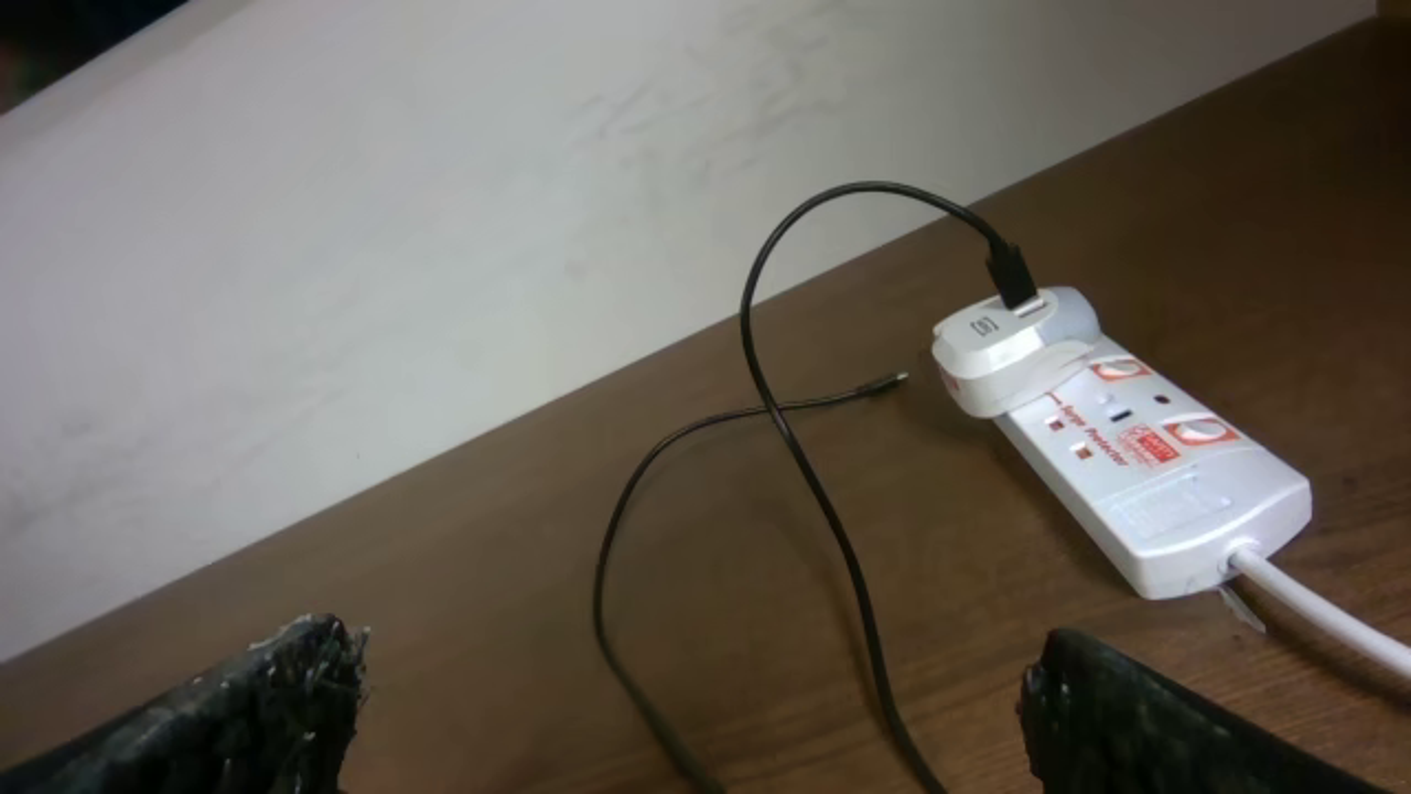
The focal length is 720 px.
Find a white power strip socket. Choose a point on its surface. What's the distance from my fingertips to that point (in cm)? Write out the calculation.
Where the fingertips would meet: pixel (697, 658), depth ≈ 9.5 cm
White power strip socket: pixel (1169, 484), depth ≈ 26.0 cm
Forward = object depth - fingertip depth = 26.0 - 9.5 = 16.5 cm
Right of the fingertips ≈ 17.2 cm
Down from the fingertips ≈ -0.2 cm
Total distance = √(forward² + right² + down²) = √(16.5² + 17.2² + (-0.2)²) = 23.8 cm
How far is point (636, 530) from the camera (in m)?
0.43
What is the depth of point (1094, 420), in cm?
30.2
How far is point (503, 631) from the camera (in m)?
0.41
